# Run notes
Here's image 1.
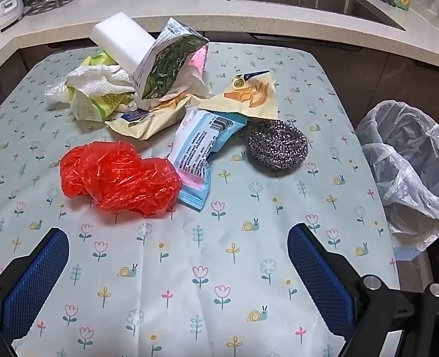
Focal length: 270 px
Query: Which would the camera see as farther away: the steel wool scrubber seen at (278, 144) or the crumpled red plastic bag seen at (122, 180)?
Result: the steel wool scrubber
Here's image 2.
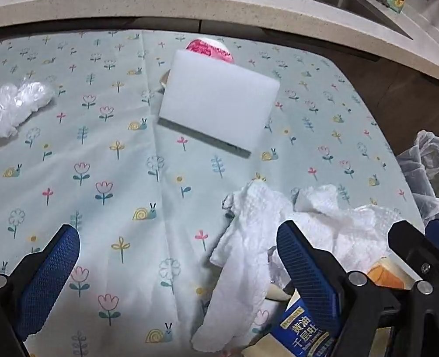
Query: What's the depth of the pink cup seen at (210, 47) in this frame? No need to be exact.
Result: 30 centimeters
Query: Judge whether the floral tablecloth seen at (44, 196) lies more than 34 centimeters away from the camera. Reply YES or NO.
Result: NO
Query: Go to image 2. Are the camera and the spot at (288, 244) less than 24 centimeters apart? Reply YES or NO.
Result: YES
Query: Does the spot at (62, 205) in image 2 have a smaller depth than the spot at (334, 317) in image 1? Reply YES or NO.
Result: NO
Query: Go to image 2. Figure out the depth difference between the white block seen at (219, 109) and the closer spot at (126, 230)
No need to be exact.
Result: 4 centimeters
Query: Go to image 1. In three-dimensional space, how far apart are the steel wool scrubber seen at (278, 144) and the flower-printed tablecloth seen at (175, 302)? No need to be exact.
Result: 21 centimeters
